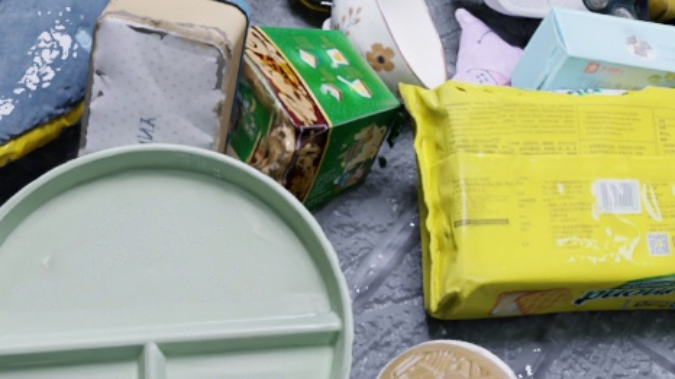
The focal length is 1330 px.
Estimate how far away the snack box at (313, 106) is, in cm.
90.2
